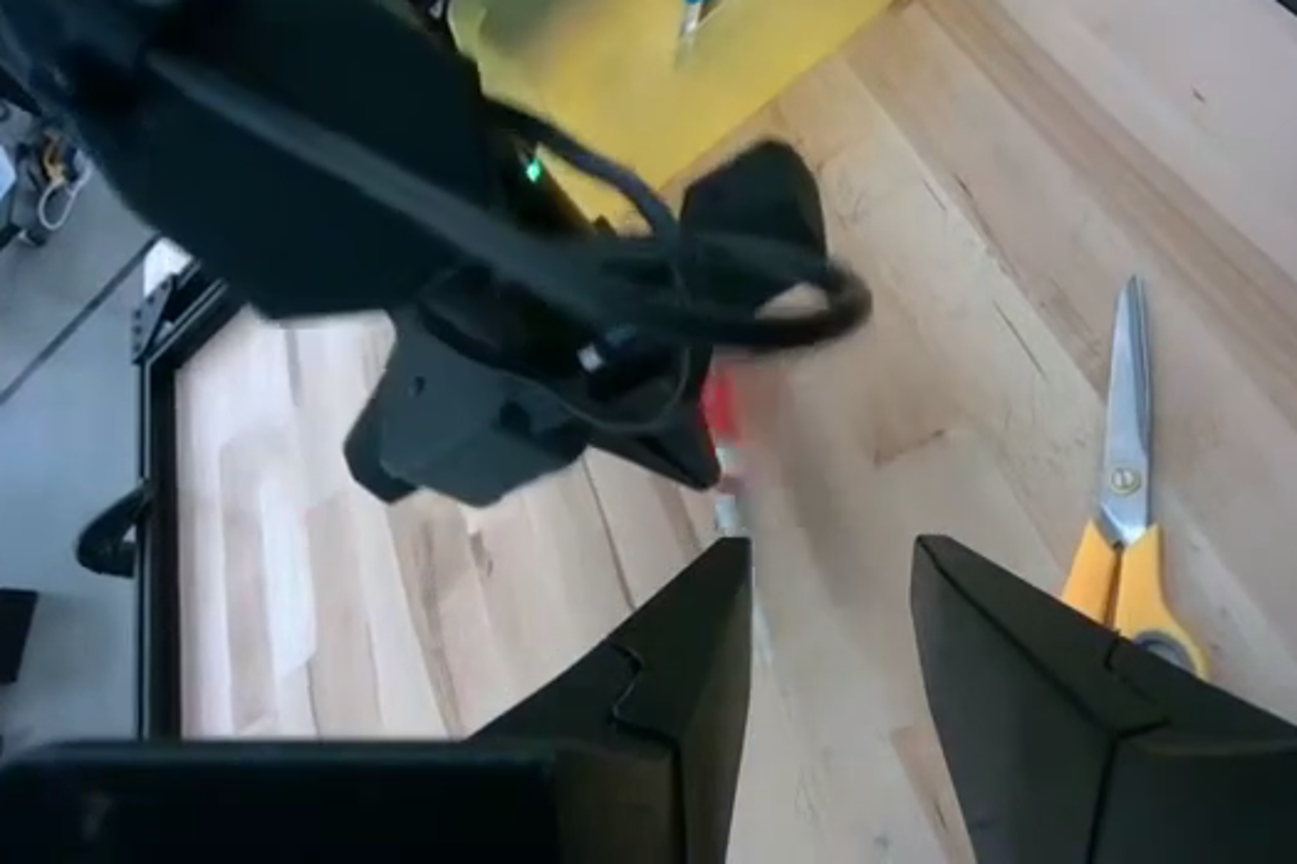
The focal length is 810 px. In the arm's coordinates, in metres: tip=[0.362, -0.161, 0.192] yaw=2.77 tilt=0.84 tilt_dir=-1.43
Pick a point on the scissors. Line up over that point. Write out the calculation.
Scissors: at (1115, 578)
Going straight down, the gripper lands at: (1074, 662)
Gap right in the picture ≈ 0.019 m
Gap up in the picture ≈ 0.027 m
Picture right, in the arm's axes = (cos(yaw), sin(yaw)) = (cos(2.77), sin(2.77)) = (-0.932, 0.363)
Picture up, in the arm's axes = (-sin(yaw), cos(yaw)) = (-0.363, -0.932)
Move = gap right * picture right + gap up * picture up = 0.019 * (-0.932, 0.363) + 0.027 * (-0.363, -0.932) = (-0.028, -0.018) m
Goal = tip + move = (0.362, -0.161) + (-0.028, -0.018) = (0.334, -0.179) m
Distance to move = sqrt((-0.028)^2 + (-0.018)^2) = 0.033 m
Lined up before the move (within 0.02 m)? 0.033 >= 0.02, so no
